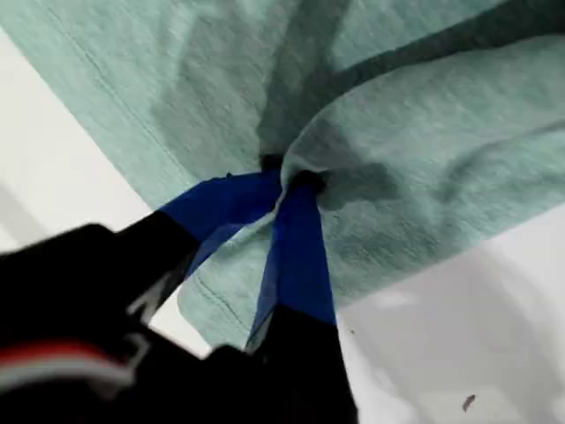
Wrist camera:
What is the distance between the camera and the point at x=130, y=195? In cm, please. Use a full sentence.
The point at x=130, y=195 lies at roughly 18.8 cm from the camera.

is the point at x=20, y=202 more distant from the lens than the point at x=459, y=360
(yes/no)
yes

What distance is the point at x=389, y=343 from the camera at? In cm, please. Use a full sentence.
The point at x=389, y=343 appears at a camera distance of 17.3 cm.

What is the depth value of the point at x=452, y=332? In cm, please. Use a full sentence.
The camera's distance to the point at x=452, y=332 comes out to 15.6 cm.

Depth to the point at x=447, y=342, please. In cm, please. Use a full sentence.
The photo places the point at x=447, y=342 at a depth of 16.0 cm.

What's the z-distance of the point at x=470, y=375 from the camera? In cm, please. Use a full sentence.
Relative to the camera, the point at x=470, y=375 sits at a depth of 16.5 cm.

